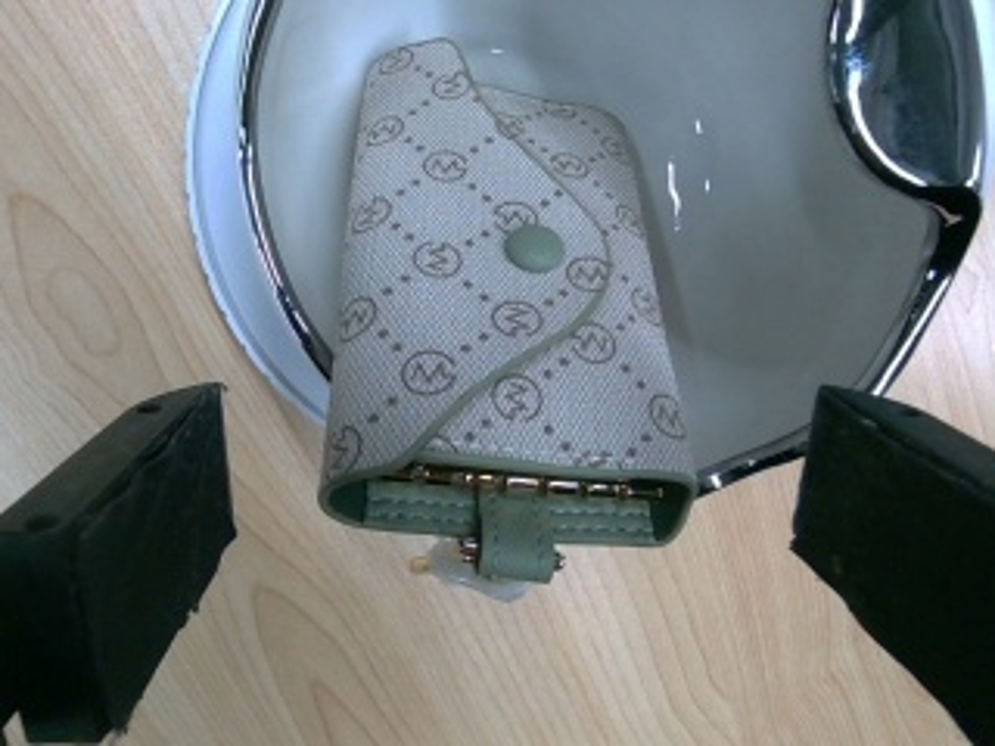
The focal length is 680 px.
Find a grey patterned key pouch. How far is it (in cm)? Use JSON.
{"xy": [505, 433], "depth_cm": 10.6}
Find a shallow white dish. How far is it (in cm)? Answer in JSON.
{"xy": [747, 141], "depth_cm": 14.2}
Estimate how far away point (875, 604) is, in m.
0.080
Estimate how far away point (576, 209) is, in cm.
12.8
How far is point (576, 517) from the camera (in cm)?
11.5
